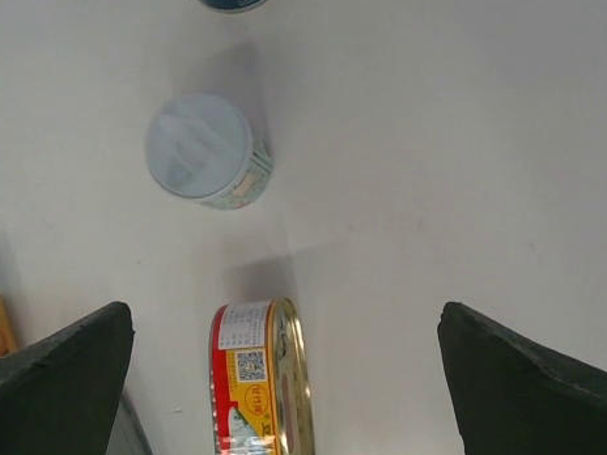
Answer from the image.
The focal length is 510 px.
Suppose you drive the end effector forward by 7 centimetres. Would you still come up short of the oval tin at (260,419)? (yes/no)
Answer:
No.
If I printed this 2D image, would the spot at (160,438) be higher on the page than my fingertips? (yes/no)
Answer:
No.
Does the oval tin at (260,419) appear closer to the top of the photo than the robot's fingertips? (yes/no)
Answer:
No.
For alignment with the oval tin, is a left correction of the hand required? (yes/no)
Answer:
Yes.
